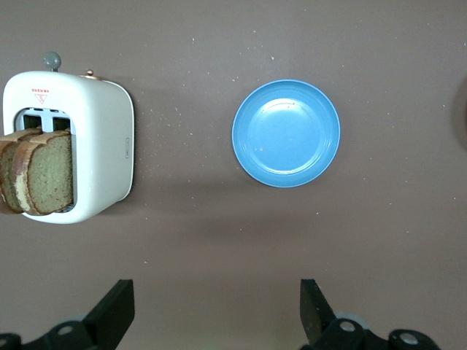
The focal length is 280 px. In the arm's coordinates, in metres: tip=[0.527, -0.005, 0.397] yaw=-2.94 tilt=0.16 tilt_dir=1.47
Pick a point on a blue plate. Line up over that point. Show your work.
Blue plate: pixel (286, 130)
Going straight down, the gripper lands at: (239, 163)
Gap right in the image ≈ 0.089 m
Gap up in the image ≈ 0.057 m
Image right, in the arm's axes = (cos(yaw), sin(yaw)) = (cos(-2.94), sin(-2.94)) = (-0.980, -0.200)
Image up, in the arm's axes = (-sin(yaw), cos(yaw)) = (0.200, -0.980)
Move = gap right · image right + gap up · image up = 0.089 · (-0.980, -0.200) + 0.057 · (0.200, -0.980) = (-0.076, -0.074) m
Target = tip + move = (0.527, -0.005) + (-0.076, -0.074) = (0.451, -0.079) m
Distance to move = √((-0.076)² + (-0.074)²) = 0.106 m
Lined up to begin with (within 0.02 m)? 0.106 ≥ 0.02, so no
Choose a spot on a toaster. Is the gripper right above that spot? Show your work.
Toaster: pixel (88, 105)
Going straight down, the gripper lands at: (239, 163)
Gap right in the image ≈ -0.205 m
Gap up in the image ≈ 0.110 m
Image right, in the arm's axes = (cos(yaw), sin(yaw)) = (cos(-2.94), sin(-2.94)) = (-0.980, -0.200)
Image up, in the arm's axes = (-sin(yaw), cos(yaw)) = (0.200, -0.980)
Move = gap right · image right + gap up · image up = -0.205 · (-0.980, -0.200) + 0.110 · (0.200, -0.980) = (0.223, -0.067) m
Target = tip + move = (0.527, -0.005) + (0.223, -0.067) = (0.750, -0.072) m
Distance to move = √(0.223² + (-0.067)²) = 0.233 m
Lined up (within 0.02 m)? 0.233 ≥ 0.02, so no
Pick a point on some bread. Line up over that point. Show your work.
Bread: pixel (42, 171)
Going straight down, the gripper lands at: (239, 163)
Gap right in the image ≈ -0.244 m
Gap up in the image ≈ 0.028 m (measured parallel to the ground, though from here the point appears below the landing spot)
Image right, in the arm's axes = (cos(yaw), sin(yaw)) = (cos(-2.94), sin(-2.94)) = (-0.980, -0.200)
Image up, in the arm's axes = (-sin(yaw), cos(yaw)) = (0.200, -0.980)
Move = gap right · image right + gap up · image up = -0.244 · (-0.980, -0.200) + 0.028 · (0.200, -0.980) = (0.245, 0.021) m
Target = tip + move = (0.527, -0.005) + (0.245, 0.021) = (0.772, 0.016) m
Distance to move = √(0.245² + 0.021²) = 0.246 m
Lined up to begin with (within 0.02 m)? 0.246 ≥ 0.02, so no
